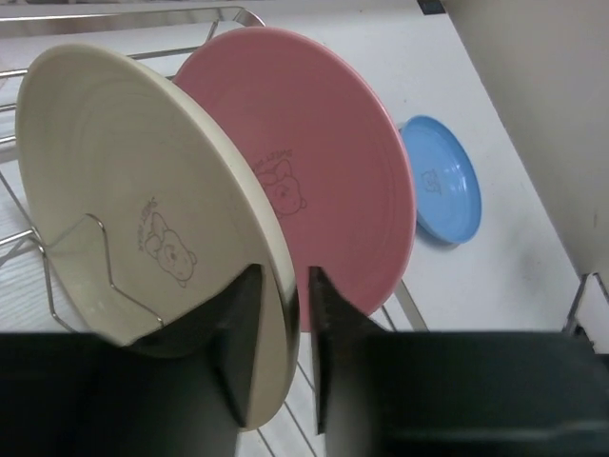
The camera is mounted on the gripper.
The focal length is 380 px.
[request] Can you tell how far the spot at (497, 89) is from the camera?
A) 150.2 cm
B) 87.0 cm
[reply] B) 87.0 cm
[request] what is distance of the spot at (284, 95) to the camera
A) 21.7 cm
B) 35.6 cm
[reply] A) 21.7 cm
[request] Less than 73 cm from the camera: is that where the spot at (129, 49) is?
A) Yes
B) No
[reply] A) Yes
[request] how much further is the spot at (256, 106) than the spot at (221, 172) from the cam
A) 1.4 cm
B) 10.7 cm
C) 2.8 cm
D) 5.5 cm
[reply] B) 10.7 cm
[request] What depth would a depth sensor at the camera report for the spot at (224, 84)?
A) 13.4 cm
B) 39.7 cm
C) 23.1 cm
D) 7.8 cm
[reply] C) 23.1 cm
